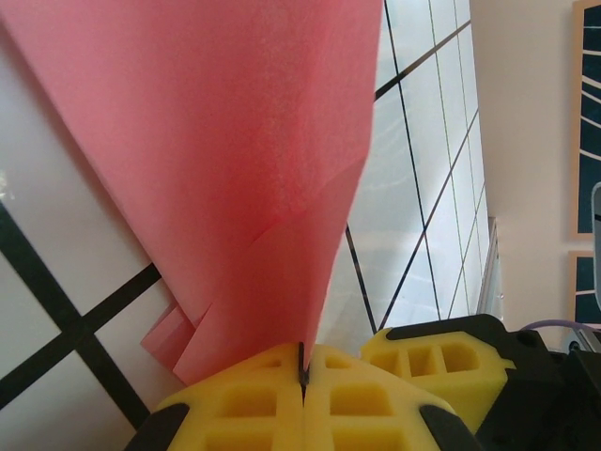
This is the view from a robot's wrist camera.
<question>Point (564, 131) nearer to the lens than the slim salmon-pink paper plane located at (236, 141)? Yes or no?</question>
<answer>No</answer>
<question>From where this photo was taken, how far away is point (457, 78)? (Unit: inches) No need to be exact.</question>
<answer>14</answer>
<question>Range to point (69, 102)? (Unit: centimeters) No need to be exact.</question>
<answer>6</answer>
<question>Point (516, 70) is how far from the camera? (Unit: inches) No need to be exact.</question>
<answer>19</answer>
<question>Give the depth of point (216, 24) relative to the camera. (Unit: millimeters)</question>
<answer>83</answer>
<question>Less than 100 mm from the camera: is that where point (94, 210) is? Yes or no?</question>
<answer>Yes</answer>
